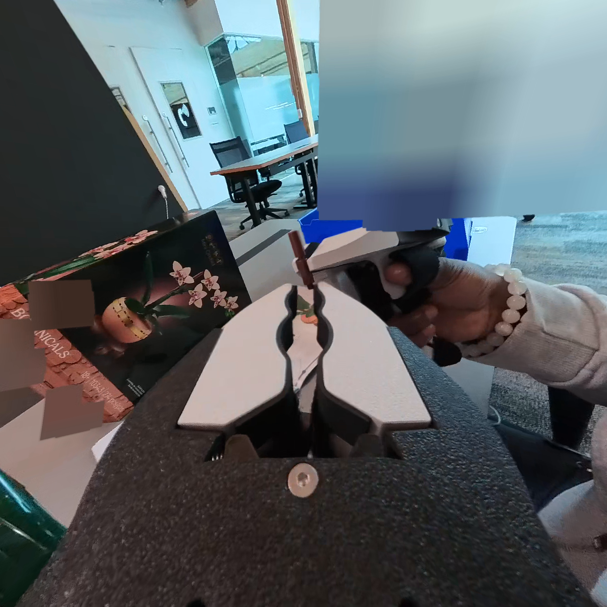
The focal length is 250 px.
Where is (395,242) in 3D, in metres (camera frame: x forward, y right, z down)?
(0.146, 0.053, -0.035)

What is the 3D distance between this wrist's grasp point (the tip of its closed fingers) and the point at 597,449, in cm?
24.7

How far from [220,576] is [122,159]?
52.7 centimetres

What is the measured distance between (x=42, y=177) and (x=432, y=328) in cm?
49.9

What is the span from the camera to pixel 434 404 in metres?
0.068

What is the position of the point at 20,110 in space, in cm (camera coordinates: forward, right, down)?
(32.2, -35.8, -24.4)

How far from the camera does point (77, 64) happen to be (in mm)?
364

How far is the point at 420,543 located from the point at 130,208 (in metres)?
0.508

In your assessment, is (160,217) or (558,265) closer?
(160,217)

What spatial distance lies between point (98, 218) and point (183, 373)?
0.427m

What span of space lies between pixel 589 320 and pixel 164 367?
1.522ft

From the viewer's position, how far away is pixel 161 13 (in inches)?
153.56

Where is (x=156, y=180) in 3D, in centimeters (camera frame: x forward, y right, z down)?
(43.5, -25.1, -21.0)

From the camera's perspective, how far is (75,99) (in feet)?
1.183

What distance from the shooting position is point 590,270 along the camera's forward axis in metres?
1.382

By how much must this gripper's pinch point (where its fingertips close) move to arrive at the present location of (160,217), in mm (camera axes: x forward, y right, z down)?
(295, -247, -140)

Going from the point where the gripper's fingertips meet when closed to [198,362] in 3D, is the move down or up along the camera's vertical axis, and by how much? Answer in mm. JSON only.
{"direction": "down", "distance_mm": 28}

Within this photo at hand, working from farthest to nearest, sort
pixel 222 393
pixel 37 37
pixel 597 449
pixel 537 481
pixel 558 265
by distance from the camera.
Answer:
1. pixel 558 265
2. pixel 37 37
3. pixel 537 481
4. pixel 597 449
5. pixel 222 393

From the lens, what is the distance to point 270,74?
193.09 inches

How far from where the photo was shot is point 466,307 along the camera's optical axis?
0.637 ft

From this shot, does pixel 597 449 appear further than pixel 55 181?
No

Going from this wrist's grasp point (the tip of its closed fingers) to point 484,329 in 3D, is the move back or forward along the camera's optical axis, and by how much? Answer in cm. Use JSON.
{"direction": "forward", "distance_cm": 5.2}

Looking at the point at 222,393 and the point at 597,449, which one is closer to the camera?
the point at 222,393

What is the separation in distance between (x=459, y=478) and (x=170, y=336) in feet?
1.274

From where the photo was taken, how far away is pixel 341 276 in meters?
0.168

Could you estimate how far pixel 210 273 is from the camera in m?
0.397

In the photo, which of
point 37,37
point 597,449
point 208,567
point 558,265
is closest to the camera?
point 208,567
